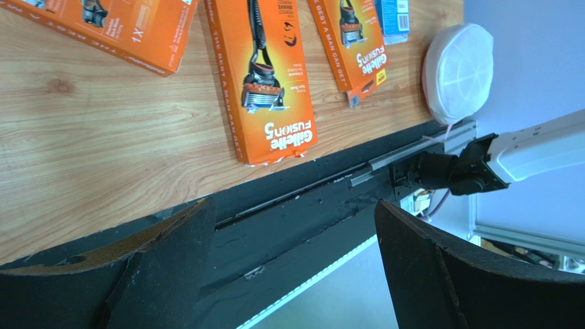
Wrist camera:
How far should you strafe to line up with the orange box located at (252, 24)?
Left: 4.4 cm
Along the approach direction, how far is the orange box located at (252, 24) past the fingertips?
Approx. 21.1 cm
